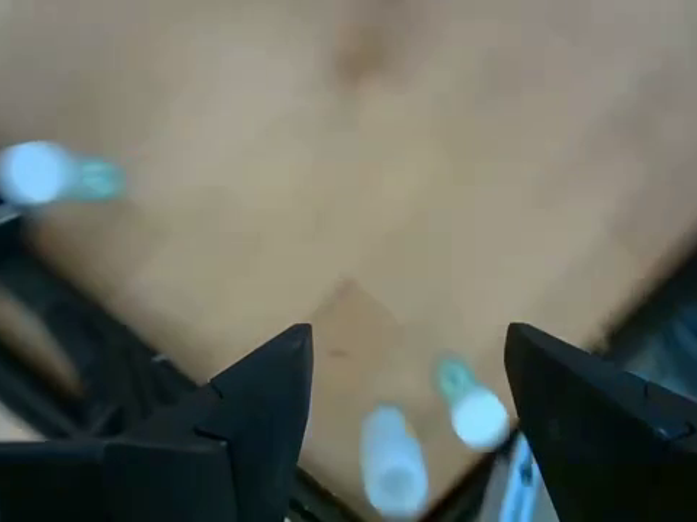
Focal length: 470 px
In image space from the wrist cam, does the gripper go up or down toward the white cap near (x=479, y=412)? Tell me briefly.
Answer: Nudge it down.
How far apart are the fingertips and the white bottle near (x=395, y=480)? Tell me briefly.
Answer: Around 15.6 centimeters, I'd say.
Robot self-check: advance 21 centimeters in gripper direction; still short of the white cap near (x=479, y=412)? Return a boolean.
Answer: false
